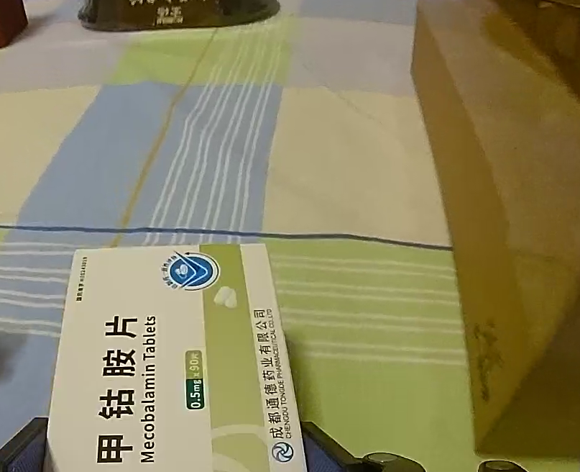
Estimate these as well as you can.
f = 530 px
Of the spot at [535, 208] and the spot at [577, 318], which one is farther from the camera? Use a full sentence.
Of the spot at [577, 318] and the spot at [535, 208], the camera is farther from the spot at [535, 208].

what is distance of the white-and-green cardboard tablet box at [177, 394] to the camera
(Unit: centimetres) Use a full sentence.
Measured from the camera, the white-and-green cardboard tablet box at [177, 394] is 12.9 cm away.

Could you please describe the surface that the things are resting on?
They are resting on a checked and striped cloth in blue, green and cream.

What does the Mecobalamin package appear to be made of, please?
It appears to be made of thin printed cardboard.

Tell me if the spot at [216, 221] is beyond 20 cm from the camera. Yes or no?
yes

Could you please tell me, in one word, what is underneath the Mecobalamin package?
Cloth

